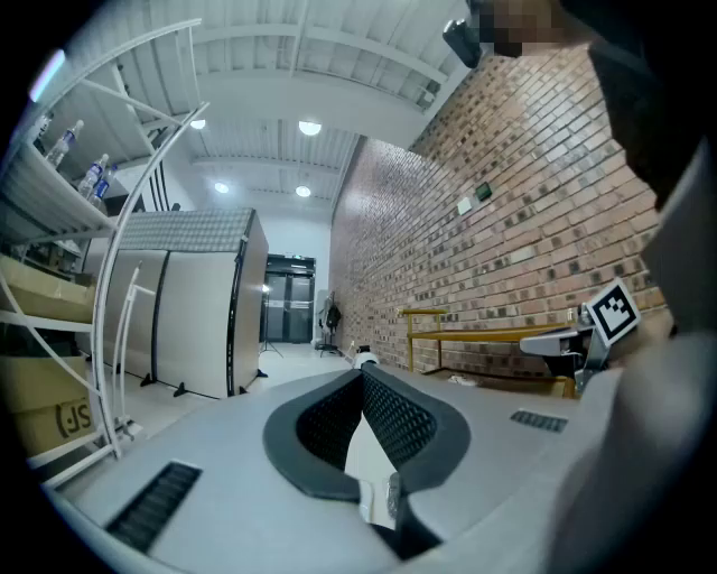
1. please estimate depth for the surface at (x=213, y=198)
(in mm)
4977mm.
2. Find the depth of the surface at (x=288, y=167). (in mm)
4619mm.
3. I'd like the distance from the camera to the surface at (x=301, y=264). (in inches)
235.8in.
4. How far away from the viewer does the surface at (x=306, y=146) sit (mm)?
4156mm.
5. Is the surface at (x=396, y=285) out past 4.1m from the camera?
No.
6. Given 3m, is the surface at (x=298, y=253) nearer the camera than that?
No.
